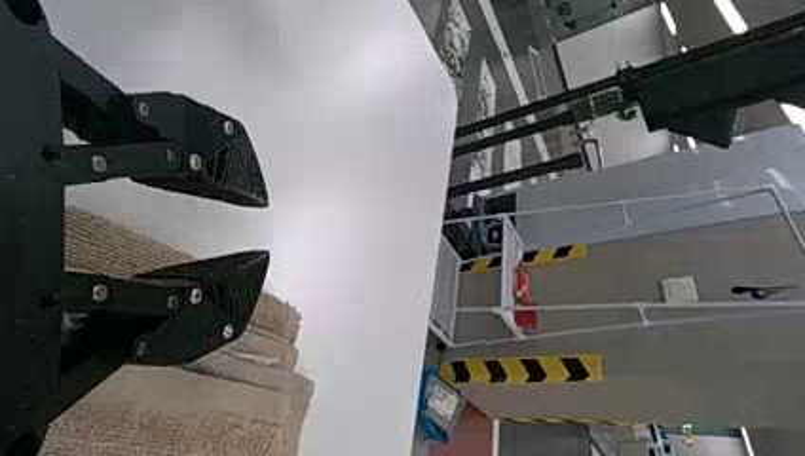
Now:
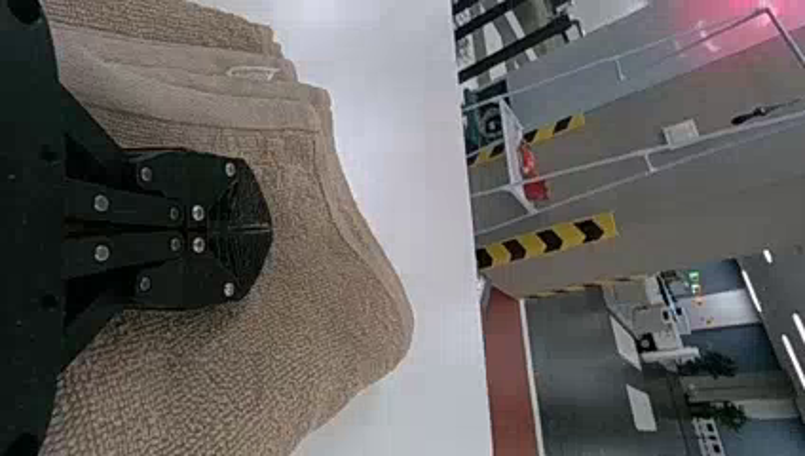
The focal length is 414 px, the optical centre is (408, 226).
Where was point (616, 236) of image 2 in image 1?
[601, 381]
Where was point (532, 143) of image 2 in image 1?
[531, 264]
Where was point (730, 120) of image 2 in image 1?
[730, 288]
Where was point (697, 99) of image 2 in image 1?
[699, 258]
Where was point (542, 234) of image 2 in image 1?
[526, 362]
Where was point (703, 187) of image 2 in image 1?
[697, 351]
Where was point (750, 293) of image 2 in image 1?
[746, 444]
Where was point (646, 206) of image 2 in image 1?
[636, 357]
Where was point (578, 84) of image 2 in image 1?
[584, 216]
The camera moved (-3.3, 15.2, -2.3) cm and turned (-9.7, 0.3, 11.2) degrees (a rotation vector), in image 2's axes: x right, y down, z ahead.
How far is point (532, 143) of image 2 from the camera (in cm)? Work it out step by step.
Same point in image 1: (531, 264)
Lens distortion: small
Corrected for the turn = (531, 264) rotated by (9.7, -0.3, -11.2) degrees = (527, 170)
Parallax in y = 170 - 143 = 27 px
Pixels from centre = 170 - 226 = -56 px
Depth = (focal length · move down - pixels from centre · move ahead) / parallax = (414 · 15.2 - (-56) · (-2.3)) / 27 = (6292.8 - 128.8) / 27 = 6164 / 27 = 228.3 cm
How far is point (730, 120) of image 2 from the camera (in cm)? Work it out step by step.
Same point in image 1: (730, 288)
Lens distortion: small
Corrected for the turn = (730, 288) rotated by (9.7, -0.3, -11.2) degrees = (726, 155)
Parallax in y = 155 - 120 = 35 px
Pixels from centre = 155 - 226 = -71 px
Depth = (focal length · move down - pixels from centre · move ahead) / parallax = (414 · 15.2 - (-71) · (-2.3)) / 35 = (6292.8 - 163.3) / 35 = 6129.5 / 35 = 175.1 cm
